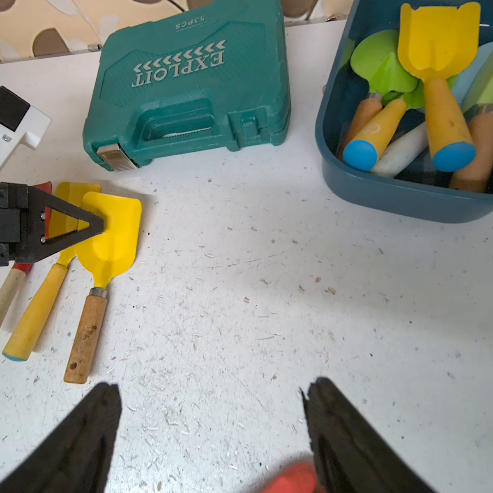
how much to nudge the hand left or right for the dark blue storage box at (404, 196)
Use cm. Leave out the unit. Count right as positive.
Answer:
+15
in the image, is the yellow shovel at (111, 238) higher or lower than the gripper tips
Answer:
higher
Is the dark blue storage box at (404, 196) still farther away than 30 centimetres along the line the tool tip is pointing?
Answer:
no
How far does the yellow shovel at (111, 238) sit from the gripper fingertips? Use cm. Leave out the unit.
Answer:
25
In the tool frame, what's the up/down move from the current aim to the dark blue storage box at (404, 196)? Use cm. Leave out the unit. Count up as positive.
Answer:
+2
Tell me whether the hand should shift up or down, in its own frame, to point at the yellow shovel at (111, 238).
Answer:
down
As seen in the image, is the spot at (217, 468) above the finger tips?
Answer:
no
